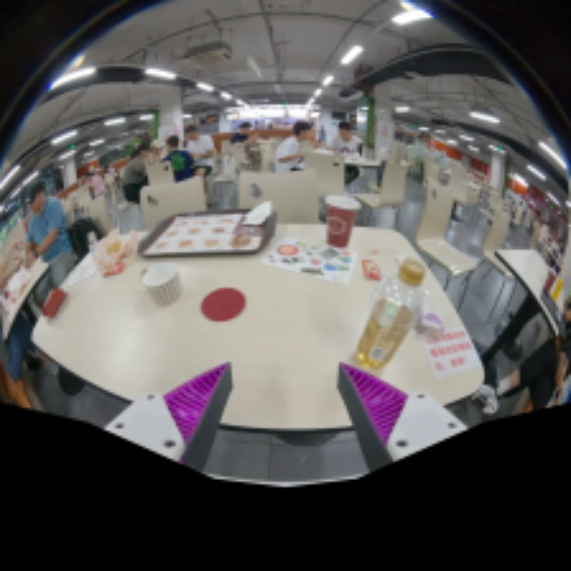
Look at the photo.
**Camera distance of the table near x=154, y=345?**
Maybe 33.0 cm.

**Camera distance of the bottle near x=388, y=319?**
Maybe 23.5 cm.

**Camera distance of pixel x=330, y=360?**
Maybe 32.2 cm.

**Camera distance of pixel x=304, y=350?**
Maybe 33.8 cm.

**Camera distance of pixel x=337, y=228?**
Maybe 54.7 cm.

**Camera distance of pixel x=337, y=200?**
Maybe 54.4 cm.

